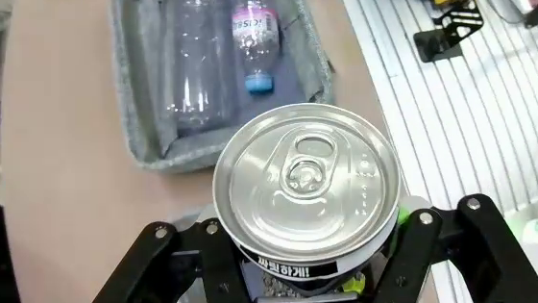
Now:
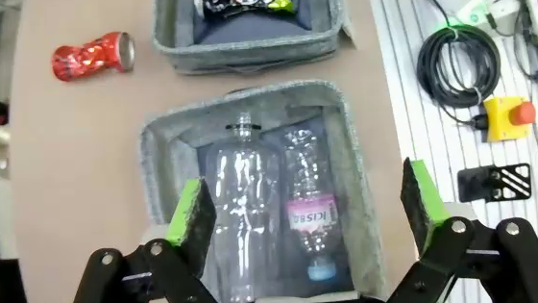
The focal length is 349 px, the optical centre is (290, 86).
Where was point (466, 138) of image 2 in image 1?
[416, 8]
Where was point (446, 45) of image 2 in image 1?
out of view
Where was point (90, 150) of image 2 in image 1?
[73, 32]
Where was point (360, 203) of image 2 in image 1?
[294, 5]
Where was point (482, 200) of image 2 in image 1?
[447, 60]
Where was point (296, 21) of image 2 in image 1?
out of view
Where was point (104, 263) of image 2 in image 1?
on the gripper
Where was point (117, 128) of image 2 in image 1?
[96, 9]
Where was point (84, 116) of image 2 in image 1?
[70, 9]
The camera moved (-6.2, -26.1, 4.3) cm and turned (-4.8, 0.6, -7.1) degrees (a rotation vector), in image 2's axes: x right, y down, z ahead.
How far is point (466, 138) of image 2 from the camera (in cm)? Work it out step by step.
Same point in image 1: (416, 8)
Lens distortion: too large to triangulate
Depth: about 55.9 cm
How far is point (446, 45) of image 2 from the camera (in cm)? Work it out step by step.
Same point in image 1: out of view, so can't triangulate
Depth: about 58.4 cm
